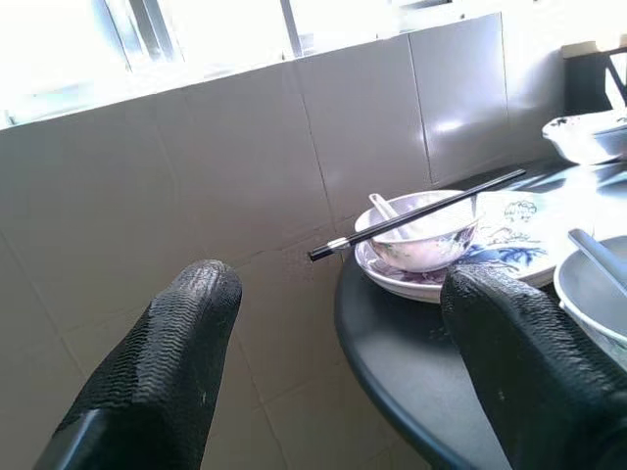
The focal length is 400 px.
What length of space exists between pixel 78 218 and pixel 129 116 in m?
0.13

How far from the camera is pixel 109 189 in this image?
0.46m

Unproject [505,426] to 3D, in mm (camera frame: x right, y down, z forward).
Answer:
(36, 36, 75)

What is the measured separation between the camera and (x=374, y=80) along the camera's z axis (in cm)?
55.6

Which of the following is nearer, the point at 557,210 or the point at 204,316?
the point at 204,316

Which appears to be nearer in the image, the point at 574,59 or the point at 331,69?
the point at 331,69

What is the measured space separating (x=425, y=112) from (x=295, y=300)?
0.35 m

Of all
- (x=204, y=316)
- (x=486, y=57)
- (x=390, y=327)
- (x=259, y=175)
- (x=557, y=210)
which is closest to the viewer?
(x=204, y=316)

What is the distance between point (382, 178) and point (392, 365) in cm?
35.5

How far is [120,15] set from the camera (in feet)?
1.64

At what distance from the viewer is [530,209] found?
44.0 cm

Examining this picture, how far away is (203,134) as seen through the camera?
48.1 centimetres

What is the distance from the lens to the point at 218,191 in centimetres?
50.6

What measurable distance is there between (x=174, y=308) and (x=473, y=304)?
6.2cm

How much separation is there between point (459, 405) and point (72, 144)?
448 mm

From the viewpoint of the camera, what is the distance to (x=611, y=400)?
0.181 ft

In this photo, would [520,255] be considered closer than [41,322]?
Yes

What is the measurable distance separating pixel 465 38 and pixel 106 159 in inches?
21.13

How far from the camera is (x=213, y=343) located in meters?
0.08

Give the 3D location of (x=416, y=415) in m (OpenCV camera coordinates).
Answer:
(0.064, 0.113, 0.249)

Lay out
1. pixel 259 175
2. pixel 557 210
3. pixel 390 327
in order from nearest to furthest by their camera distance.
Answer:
1. pixel 390 327
2. pixel 557 210
3. pixel 259 175

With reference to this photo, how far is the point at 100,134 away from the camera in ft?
1.44

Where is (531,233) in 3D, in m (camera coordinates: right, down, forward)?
(0.221, -0.003, 0.405)
